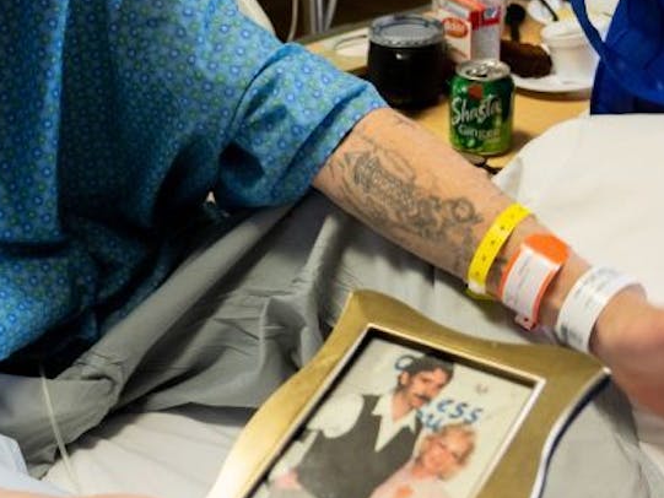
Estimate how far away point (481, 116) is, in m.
1.371
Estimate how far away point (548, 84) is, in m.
1.563
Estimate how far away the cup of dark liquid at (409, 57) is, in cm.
152.2
